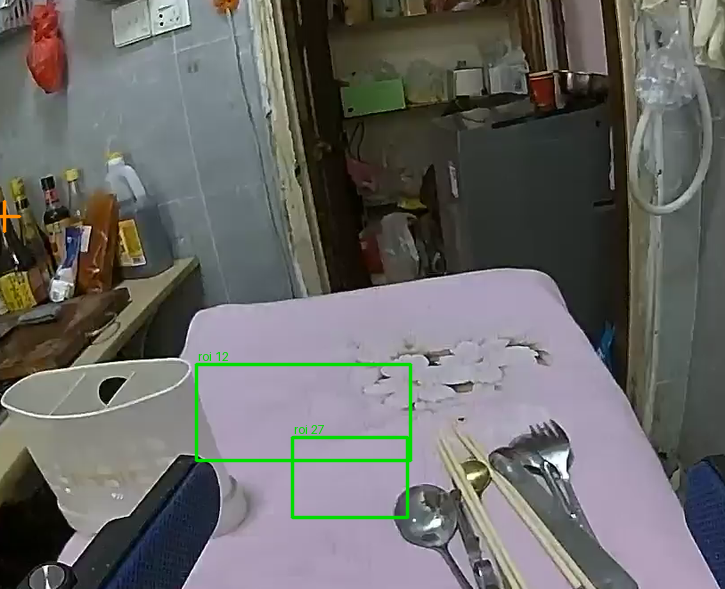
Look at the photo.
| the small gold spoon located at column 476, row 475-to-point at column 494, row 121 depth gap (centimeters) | 100.8 |
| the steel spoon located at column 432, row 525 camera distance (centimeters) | 35.1 |
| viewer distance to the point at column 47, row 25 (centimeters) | 89.8 |
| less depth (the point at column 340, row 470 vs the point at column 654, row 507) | point at column 654, row 507 |
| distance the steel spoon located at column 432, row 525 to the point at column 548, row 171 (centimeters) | 120.4 |
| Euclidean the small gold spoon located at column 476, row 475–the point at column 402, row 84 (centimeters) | 192.3 |
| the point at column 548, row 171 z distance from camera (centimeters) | 136.1 |
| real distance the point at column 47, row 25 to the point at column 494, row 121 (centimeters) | 113.7 |
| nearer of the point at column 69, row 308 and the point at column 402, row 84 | point at column 69, row 308 |
